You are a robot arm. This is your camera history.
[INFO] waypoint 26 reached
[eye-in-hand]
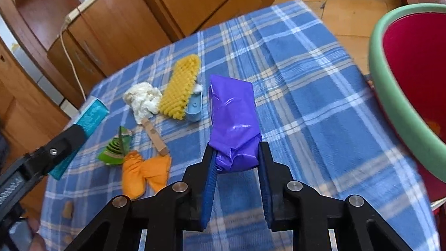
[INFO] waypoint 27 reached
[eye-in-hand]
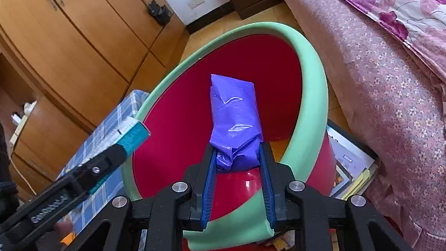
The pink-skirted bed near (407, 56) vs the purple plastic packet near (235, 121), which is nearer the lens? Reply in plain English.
The nearer one is the purple plastic packet.

